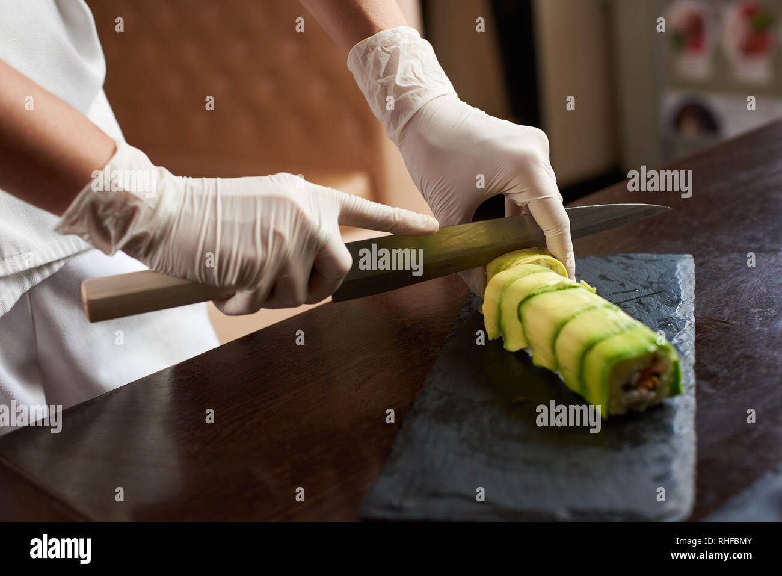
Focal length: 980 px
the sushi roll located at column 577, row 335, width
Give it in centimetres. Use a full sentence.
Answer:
The physical width of the sushi roll located at column 577, row 335 comes out to 4.7cm.
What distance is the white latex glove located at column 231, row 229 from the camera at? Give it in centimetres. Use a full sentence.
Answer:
Along the camera's viewing axis, the white latex glove located at column 231, row 229 is 57.0cm out.
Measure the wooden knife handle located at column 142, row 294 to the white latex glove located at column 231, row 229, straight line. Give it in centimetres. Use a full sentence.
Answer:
The distance of the wooden knife handle located at column 142, row 294 from the white latex glove located at column 231, row 229 is about 6.2cm.
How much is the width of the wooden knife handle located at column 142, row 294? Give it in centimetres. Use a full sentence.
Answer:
The physical width of the wooden knife handle located at column 142, row 294 comes out to 2.3cm.
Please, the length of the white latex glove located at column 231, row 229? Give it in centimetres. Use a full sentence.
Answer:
The longest measurement of the white latex glove located at column 231, row 229 is around 21.4cm.
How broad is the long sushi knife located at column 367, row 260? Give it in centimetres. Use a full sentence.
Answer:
Measured across, the long sushi knife located at column 367, row 260 comes to 3.3cm.
